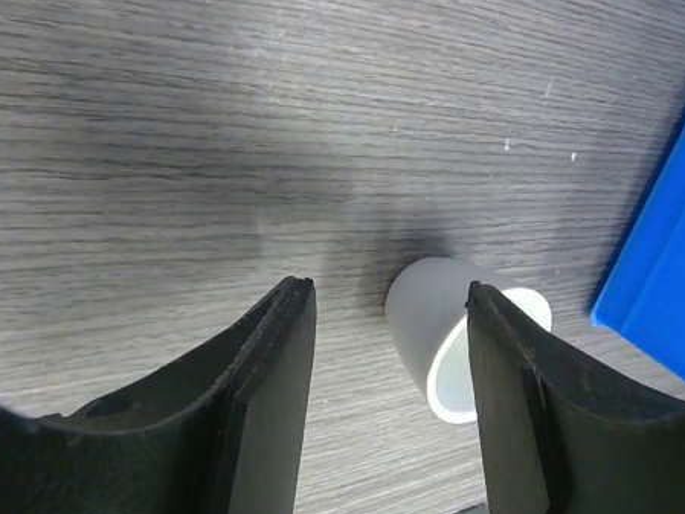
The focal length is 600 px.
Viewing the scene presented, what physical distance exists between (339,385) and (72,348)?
84 mm

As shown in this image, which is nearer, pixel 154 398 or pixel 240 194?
pixel 154 398

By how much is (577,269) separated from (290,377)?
0.534 feet

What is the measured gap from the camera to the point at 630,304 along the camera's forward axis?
238 mm

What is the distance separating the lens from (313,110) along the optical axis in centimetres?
15.1

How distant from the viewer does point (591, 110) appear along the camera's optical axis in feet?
0.654

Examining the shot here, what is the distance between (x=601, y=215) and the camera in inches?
9.06

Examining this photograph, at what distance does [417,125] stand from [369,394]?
96 mm

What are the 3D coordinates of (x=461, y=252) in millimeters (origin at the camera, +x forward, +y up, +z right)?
(201, 2, 41)

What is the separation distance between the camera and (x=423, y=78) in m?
0.161

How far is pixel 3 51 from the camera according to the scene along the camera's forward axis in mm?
116

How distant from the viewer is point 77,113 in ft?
0.415

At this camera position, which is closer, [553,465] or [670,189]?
[553,465]

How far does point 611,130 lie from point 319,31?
0.125 m

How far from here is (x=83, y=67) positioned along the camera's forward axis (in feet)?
0.404

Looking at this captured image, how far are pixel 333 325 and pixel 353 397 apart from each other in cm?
3.4

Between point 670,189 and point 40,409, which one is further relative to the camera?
point 670,189

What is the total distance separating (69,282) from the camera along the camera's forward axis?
143 mm

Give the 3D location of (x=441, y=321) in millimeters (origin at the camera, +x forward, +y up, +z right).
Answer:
(162, -17, 27)

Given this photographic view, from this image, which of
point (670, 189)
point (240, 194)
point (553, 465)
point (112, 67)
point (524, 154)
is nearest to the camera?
point (553, 465)

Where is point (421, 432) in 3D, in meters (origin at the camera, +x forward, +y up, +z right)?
(0.237, -0.068, 0.031)

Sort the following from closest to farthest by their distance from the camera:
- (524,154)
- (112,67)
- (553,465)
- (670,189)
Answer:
(553,465), (112,67), (524,154), (670,189)

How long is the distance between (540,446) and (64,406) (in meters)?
0.126
